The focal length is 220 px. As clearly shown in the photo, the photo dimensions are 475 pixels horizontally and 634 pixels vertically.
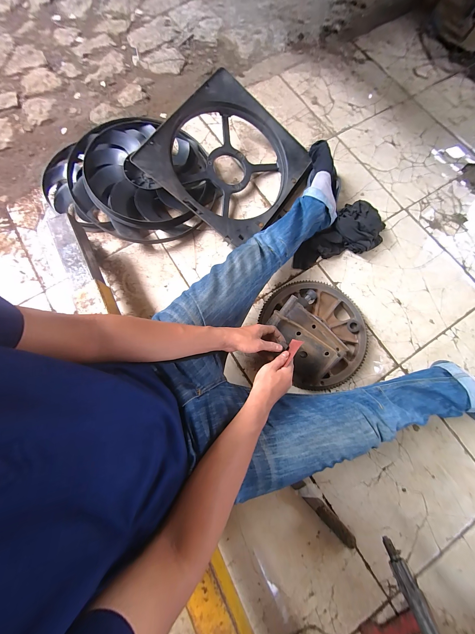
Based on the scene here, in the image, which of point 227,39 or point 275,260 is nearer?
point 275,260

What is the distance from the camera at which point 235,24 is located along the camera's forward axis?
1.017 metres

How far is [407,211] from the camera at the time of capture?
2.600ft

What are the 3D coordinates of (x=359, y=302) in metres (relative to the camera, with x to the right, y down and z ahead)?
(0.395, -0.046, 0.718)

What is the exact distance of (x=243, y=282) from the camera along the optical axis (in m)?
0.511

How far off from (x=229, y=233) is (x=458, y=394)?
74.6 cm

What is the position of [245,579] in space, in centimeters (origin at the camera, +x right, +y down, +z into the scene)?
(2.1, 65.4, 55.2)

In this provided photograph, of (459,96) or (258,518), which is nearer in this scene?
(258,518)

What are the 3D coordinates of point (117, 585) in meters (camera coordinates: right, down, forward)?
(-0.110, 0.247, 0.204)

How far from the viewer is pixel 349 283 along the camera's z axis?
0.739 m

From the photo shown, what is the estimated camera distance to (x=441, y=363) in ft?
2.000

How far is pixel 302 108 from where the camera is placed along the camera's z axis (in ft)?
2.980

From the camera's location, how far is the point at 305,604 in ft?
1.759

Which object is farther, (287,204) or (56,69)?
(56,69)

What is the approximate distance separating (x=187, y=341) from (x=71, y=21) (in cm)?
164.3

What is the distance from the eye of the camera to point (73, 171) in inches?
30.48

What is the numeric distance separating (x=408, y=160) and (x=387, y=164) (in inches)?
3.53

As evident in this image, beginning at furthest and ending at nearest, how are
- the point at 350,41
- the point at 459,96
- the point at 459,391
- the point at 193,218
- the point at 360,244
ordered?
the point at 350,41 > the point at 459,96 > the point at 193,218 > the point at 360,244 > the point at 459,391

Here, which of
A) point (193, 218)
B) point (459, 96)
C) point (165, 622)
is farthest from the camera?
point (459, 96)

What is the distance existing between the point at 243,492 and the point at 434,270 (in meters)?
0.856

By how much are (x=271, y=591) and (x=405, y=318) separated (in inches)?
32.55

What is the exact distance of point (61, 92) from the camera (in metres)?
0.910

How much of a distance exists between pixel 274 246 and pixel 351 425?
0.453m
